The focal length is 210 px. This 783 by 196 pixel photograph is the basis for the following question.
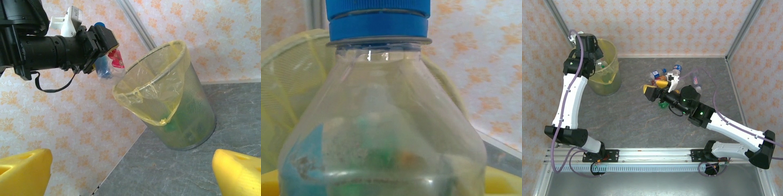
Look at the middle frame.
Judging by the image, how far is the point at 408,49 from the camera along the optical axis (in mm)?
82

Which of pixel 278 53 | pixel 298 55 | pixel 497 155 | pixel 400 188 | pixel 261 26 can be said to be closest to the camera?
pixel 400 188

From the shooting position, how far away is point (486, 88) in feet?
1.678

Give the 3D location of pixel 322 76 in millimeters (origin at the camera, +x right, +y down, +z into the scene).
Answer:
(-111, -35, 331)

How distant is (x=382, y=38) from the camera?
0.245 feet

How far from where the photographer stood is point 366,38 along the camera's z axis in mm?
75

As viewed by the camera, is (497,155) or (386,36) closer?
(386,36)

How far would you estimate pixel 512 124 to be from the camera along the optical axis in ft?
1.843

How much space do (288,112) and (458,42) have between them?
0.362 m

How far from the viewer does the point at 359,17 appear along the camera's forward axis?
73 millimetres

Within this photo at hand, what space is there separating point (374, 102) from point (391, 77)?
13 mm

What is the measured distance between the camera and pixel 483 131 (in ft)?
2.046

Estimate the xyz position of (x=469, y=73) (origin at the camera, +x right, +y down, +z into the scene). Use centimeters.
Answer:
(18.5, -5.8, 50.0)

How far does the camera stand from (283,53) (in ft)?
0.816

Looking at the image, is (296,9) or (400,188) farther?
(296,9)

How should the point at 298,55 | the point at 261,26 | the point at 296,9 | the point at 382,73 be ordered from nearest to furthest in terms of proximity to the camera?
the point at 382,73 → the point at 298,55 → the point at 261,26 → the point at 296,9

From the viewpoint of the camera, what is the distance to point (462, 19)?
41.2 cm

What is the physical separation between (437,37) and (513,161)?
1.314 ft

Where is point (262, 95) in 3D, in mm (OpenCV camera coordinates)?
(-152, -3, 238)

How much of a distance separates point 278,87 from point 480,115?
1.674ft

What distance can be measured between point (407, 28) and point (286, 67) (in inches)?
9.32

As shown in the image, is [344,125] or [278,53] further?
[278,53]

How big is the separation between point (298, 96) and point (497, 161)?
1.711 ft
